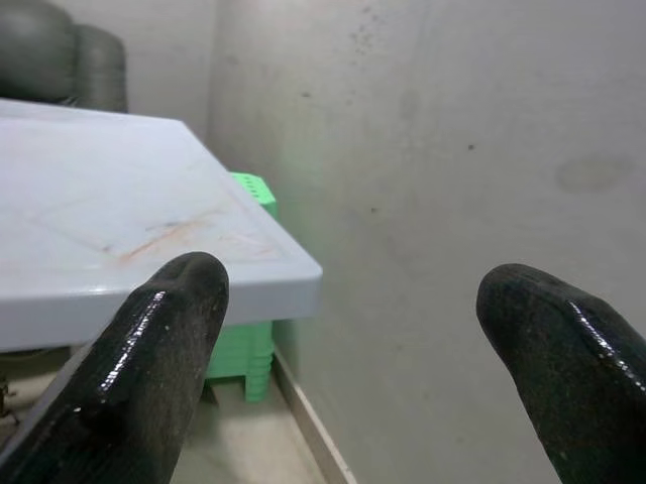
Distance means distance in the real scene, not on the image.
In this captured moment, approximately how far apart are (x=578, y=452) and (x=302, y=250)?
37.2 cm

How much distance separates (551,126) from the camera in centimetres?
48.9

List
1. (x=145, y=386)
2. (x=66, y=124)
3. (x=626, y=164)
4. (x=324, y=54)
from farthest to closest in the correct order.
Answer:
(x=324, y=54), (x=66, y=124), (x=626, y=164), (x=145, y=386)

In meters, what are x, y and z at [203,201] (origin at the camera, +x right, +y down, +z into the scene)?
(-0.153, -0.050, 0.509)

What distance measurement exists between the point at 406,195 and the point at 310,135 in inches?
14.31

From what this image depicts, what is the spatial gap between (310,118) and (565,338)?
0.962m

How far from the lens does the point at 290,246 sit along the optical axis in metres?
0.436

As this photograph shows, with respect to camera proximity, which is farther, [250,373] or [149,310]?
[250,373]

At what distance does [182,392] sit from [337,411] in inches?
35.64

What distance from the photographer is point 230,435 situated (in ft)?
3.181

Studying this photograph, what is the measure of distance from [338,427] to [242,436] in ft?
0.791

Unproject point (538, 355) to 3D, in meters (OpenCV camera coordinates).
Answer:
(0.041, 0.022, 0.079)

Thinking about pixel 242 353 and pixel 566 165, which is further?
pixel 242 353

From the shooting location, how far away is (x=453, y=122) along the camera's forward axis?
2.027ft

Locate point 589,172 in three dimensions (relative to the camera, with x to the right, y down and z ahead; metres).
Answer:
(0.292, -0.076, 0.455)

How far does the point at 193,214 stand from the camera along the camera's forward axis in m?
0.464

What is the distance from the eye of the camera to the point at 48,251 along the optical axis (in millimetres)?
329

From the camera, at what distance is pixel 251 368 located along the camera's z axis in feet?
3.400

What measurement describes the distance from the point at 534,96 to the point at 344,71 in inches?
17.76

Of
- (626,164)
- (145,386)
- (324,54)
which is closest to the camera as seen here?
(145,386)

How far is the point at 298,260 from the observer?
1.341ft

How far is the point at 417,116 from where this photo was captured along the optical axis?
68.4 centimetres

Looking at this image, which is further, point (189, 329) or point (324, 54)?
point (324, 54)
